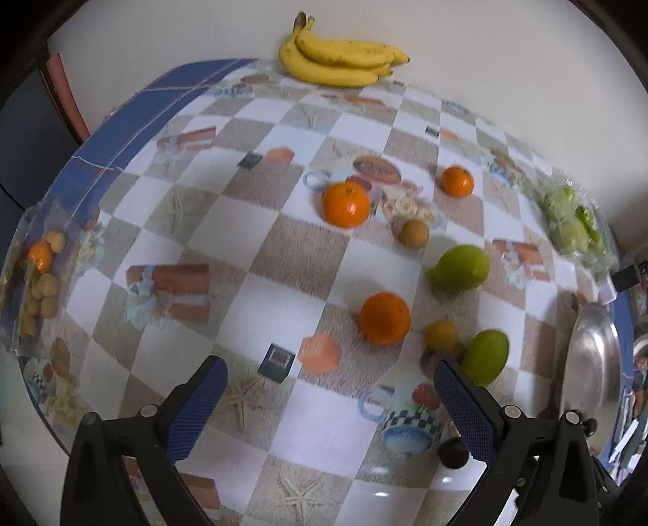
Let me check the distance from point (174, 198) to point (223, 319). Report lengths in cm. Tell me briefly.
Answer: Looks like 14.3 centimetres.
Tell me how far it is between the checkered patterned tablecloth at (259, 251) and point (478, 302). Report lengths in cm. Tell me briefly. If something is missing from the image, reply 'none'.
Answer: About 19.7 centimetres apart.
